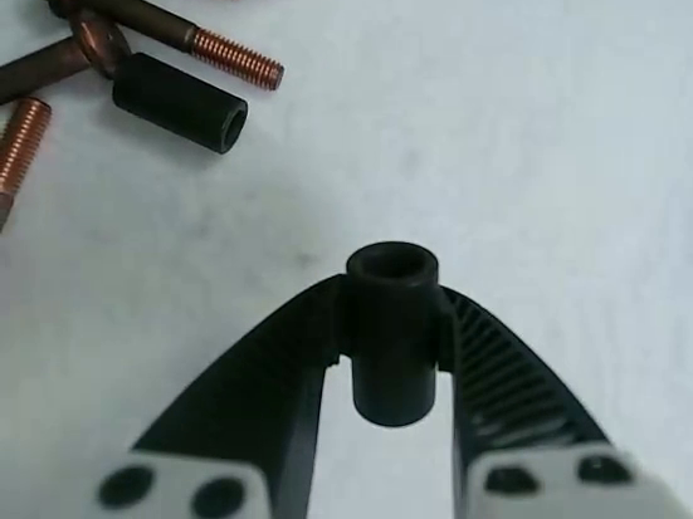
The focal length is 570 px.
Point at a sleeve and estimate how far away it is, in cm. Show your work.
Position in the image: (391, 342)
Edges: (394, 426), (398, 242)
Apparent size = √((398 - 394)² + (426 - 242)²) = 184 px
Real size ≈ 4.0 cm
Depth = focal length × real size / apparent size = 570 × 4.0 / 184 = 12.4 cm
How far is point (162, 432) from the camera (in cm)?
8.3
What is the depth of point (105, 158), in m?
0.171
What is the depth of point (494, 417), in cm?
8.9
